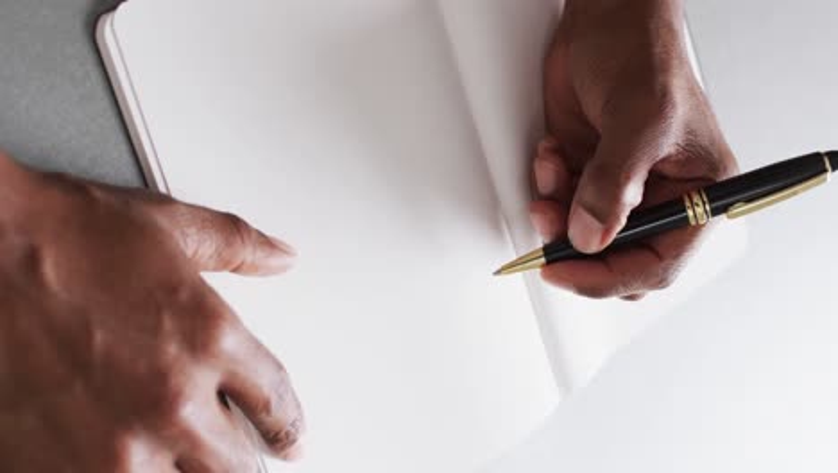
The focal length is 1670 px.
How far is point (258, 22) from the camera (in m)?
0.56
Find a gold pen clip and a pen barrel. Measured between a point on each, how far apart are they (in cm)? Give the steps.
Gold pen clip: pixel (781, 194), depth ≈ 61.3 cm
Pen barrel: pixel (713, 199), depth ≈ 60.5 cm
Gap across the image ≈ 2.7 cm
Depth gap = 61.3 − 60.5 = 0.8 cm
Total distance = √(gap across the image² + depth gap²) = √(2.7² + 0.8²) = 2.8 cm
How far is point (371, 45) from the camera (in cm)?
58.5
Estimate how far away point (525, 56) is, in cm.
62.2
